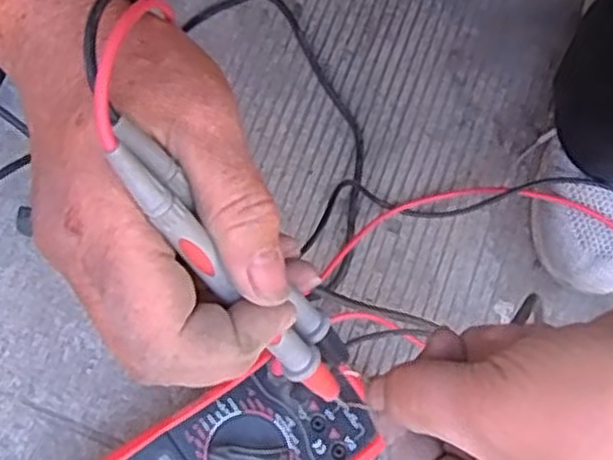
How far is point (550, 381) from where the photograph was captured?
230mm

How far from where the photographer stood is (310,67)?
1.756 ft

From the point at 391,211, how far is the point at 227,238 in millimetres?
299

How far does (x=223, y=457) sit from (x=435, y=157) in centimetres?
24.1

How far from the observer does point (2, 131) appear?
505 mm

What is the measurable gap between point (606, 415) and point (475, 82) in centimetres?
35.7

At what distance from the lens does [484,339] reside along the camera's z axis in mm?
273

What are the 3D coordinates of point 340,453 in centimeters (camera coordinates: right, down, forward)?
(1.8, 12.4, 43.4)

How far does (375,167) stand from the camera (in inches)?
20.52

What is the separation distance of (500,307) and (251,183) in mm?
317

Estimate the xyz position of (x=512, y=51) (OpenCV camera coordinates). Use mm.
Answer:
(141, -124, 552)

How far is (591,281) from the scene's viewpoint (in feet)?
1.615

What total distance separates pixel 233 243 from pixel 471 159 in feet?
1.109

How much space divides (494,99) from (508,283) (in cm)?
12.8

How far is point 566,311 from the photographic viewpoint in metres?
0.507

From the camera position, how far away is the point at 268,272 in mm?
225

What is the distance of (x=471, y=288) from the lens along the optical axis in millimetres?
506

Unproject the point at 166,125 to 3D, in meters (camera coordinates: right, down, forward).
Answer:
(-0.041, -0.030, 0.223)
